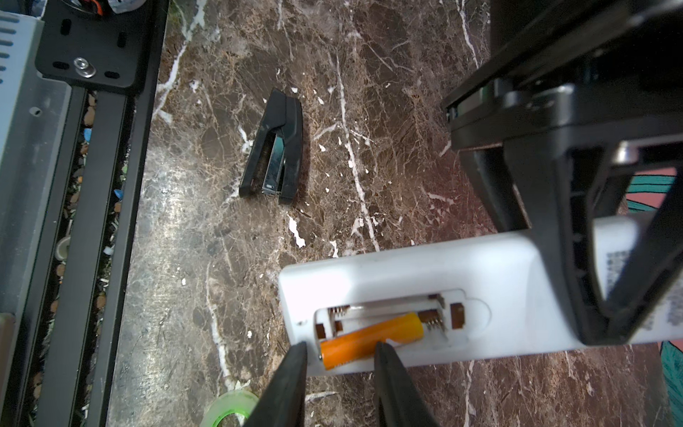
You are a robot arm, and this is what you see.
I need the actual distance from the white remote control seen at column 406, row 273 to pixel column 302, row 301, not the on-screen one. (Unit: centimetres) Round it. Roughly 4 cm.
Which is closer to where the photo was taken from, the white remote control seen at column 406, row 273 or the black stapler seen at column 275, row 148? The white remote control.
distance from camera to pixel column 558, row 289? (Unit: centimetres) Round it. Roughly 9 cm.
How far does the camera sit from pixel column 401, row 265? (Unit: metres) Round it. Roughly 0.10 m.
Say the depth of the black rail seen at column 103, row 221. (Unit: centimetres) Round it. Roughly 20 cm.
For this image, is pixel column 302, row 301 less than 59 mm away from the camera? Nope.
